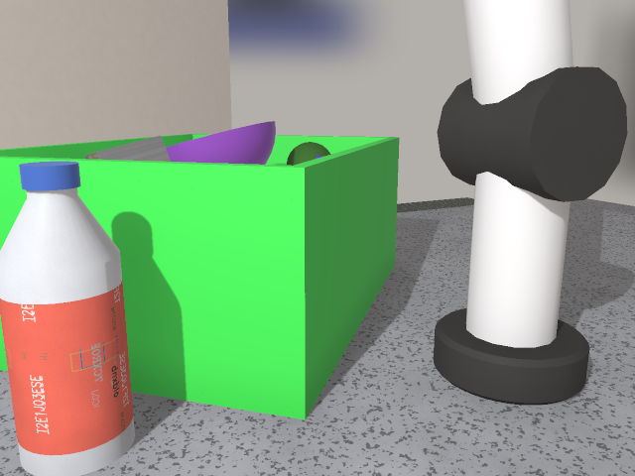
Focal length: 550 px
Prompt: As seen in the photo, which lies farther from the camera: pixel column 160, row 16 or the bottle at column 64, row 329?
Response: pixel column 160, row 16

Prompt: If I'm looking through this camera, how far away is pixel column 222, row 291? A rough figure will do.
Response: about 37 centimetres

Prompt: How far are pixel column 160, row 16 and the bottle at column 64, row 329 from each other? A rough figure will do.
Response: about 470 centimetres

